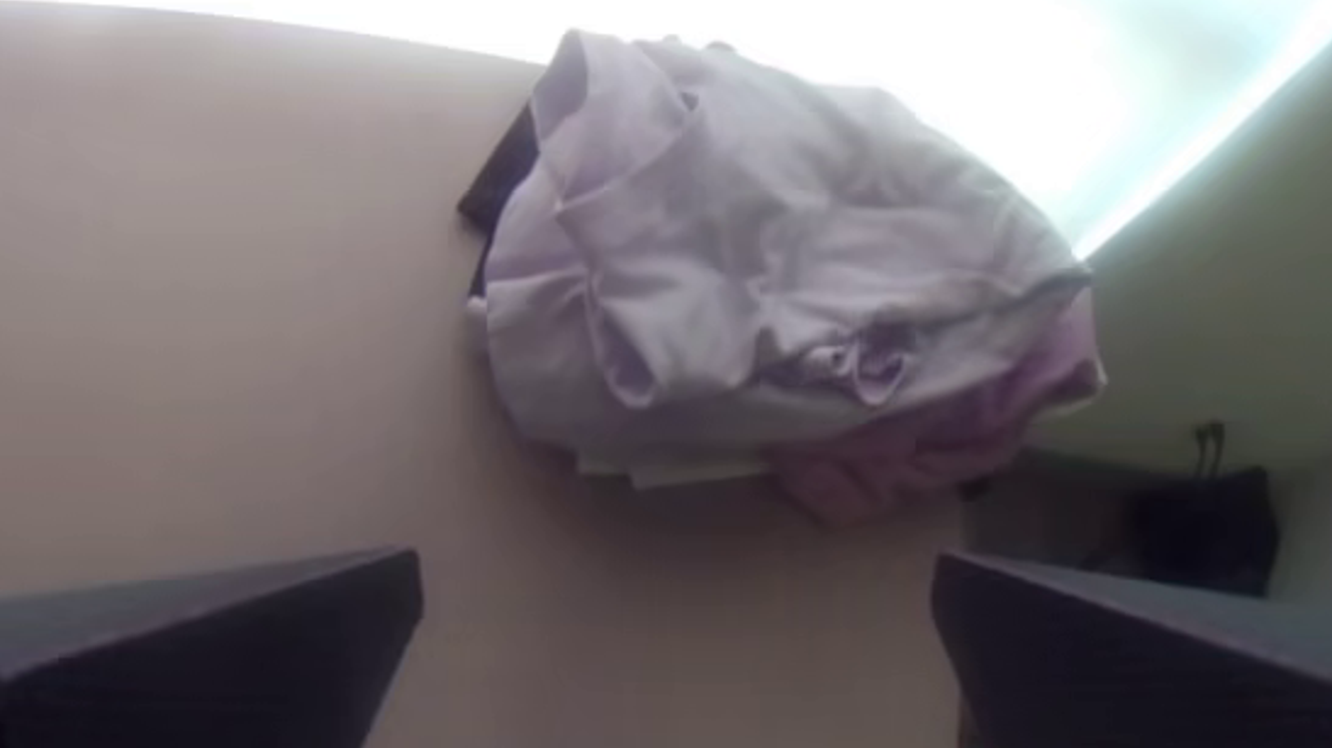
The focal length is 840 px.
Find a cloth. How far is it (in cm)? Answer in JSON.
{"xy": [775, 274], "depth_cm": 39.3}
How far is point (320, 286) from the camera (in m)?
0.447
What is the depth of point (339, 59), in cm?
51.1
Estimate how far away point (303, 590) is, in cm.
7.6
